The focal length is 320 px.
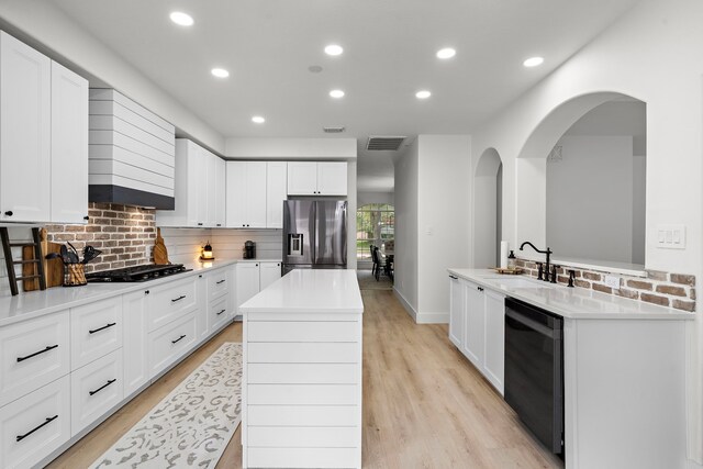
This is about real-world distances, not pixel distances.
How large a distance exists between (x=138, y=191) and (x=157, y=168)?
0.41 meters

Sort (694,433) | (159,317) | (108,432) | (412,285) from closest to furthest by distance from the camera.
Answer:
(694,433) < (108,432) < (159,317) < (412,285)

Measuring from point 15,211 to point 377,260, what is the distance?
7.66 meters

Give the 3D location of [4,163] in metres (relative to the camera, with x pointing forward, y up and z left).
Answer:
(1.73, 0.38, 1.84)

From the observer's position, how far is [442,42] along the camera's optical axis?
2.41m

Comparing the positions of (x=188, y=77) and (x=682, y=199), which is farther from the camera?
(x=188, y=77)

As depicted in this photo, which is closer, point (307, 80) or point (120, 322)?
point (120, 322)

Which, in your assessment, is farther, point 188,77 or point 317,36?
point 188,77

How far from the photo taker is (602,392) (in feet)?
5.47

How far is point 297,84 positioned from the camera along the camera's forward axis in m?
3.07

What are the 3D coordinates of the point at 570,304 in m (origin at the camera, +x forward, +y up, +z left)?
(1.87, -0.40, -1.26)

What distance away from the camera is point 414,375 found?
2.97 metres

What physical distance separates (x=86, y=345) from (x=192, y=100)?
2606 mm

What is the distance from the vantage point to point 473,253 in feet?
14.8

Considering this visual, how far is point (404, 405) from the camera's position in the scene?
96.0 inches

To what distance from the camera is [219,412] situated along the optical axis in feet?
7.57

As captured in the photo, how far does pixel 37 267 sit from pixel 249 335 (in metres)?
1.71

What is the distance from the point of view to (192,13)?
6.82 feet

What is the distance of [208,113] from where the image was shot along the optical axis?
3889 mm

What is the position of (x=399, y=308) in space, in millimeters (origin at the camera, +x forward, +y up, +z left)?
(5594, -1268, -823)

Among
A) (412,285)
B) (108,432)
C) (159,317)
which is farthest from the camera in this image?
(412,285)

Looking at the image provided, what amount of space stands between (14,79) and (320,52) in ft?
6.09

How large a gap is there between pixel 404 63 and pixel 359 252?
9364 millimetres
